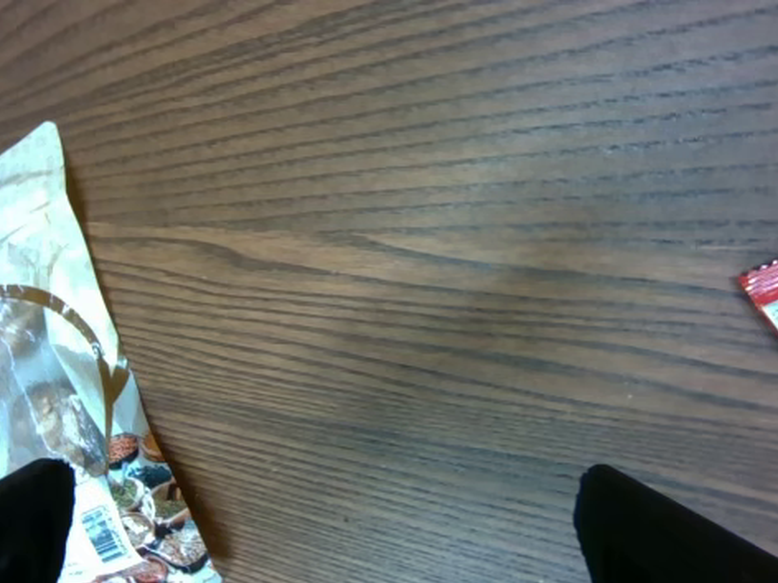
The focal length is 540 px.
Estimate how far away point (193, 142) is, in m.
0.22
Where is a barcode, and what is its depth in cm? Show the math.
Pixel: (104, 536)
Opposite edges: (91, 511), (116, 559)
Size in the image = sqrt((116 - 91)^2 + (559 - 511)^2) = 54 px
Physical size: about 2.3 cm
Distance from the camera = focal length * physical size / size in the image = 540 * 2.3 / 54 = 23.0 cm
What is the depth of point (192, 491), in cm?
23.9
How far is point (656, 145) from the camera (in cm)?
16.0
